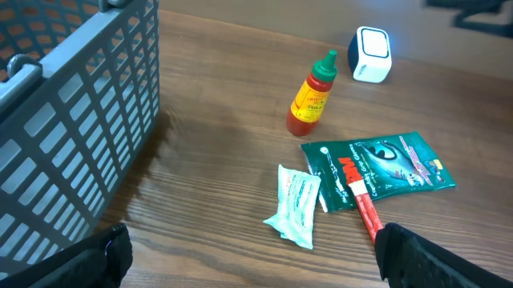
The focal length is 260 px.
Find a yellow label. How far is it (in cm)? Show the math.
Pixel: (309, 103)
Edges: (296, 97), (322, 109)
Size in the image = √((322 - 296)² + (109 - 97)²) = 29 px
Physical size ≈ 5.2 cm
Depth = focal length × physical size / size in the image = 260 × 5.2 / 29 = 46.6 cm
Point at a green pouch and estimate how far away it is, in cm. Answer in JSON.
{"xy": [401, 169], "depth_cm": 50.6}
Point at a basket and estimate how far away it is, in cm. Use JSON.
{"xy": [78, 44], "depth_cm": 18.8}
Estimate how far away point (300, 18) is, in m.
0.711
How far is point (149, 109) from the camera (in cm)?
41.2
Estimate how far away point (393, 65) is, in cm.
74.7
